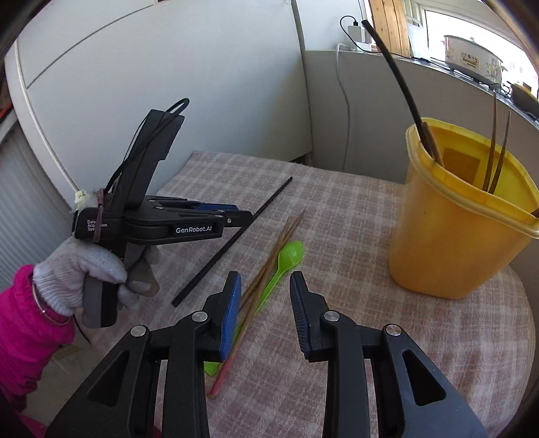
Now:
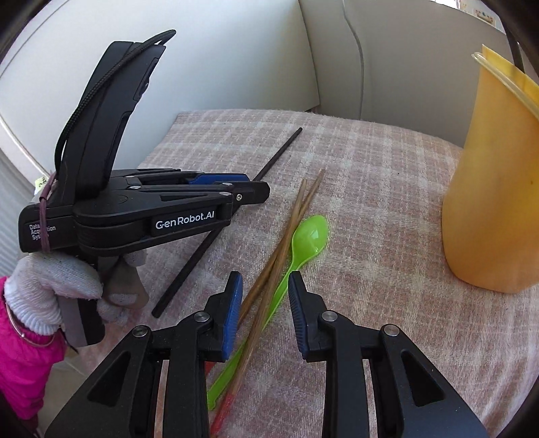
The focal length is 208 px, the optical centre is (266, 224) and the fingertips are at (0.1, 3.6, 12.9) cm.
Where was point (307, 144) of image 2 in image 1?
[295, 190]
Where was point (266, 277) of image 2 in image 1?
[260, 279]
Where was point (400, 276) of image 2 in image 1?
[352, 282]
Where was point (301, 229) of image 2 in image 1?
[285, 249]
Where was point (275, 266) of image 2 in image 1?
[266, 272]
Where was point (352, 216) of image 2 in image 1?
[321, 242]
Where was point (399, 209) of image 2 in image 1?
[356, 238]
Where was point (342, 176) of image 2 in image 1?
[317, 214]
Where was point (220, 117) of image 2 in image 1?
[229, 160]
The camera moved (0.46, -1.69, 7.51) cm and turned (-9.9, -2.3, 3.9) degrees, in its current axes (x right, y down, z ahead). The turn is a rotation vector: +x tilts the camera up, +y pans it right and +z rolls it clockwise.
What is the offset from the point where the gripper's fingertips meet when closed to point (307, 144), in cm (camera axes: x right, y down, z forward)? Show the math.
Same point in image 1: (295, 190)
Lens distortion: small
Without the rotation = (295, 190) rotated by (9.9, 2.3, -3.9) degrees = (301, 149)
Shift in x = 301 - 307 = -6 px, too small to triangulate
Estimated depth ≈ 20.4 cm
Right of the camera ≈ 4.4 cm
Down from the camera ≈ -8.4 cm
Offset = (right, down, depth) - fingertips = (4.4, -8.4, 20.4) - (0.1, 3.6, 12.9) = (4.3, -12.0, 7.5) cm
Between the fingers? no
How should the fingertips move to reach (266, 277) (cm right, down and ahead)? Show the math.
Same point in image 1: (260, 279)
Lens distortion: small
Without the rotation = (260, 279) rotated by (9.9, 2.3, -3.9) degrees = (271, 242)
Shift in y = 242 - 277 = -35 px
Pixels from centre = 242 - 224 = 18 px
Depth = (focal length · move down - pixels from centre · move ahead) / shift = (208 · (-1.69) - 18 · 7.51) / (-35) = (-351.52 - 135.18) / (-35) = -486.7 / (-35) = 13.9 cm
Right of the camera = (x - centre x) · depth / focal length = (266 - 266) · 13.9 / 208 = 0.0 cm
Down from the camera = (y - centre y) · depth / focal length = (277 - 224) · 13.9 / 208 = 3.5 cm
Offset = (right, down, depth) - fingertips = (0.0, 3.5, 13.9) - (0.1, 3.6, 12.9) = (-0.1, -0.1, 1.0) cm
Between the fingers? maybe
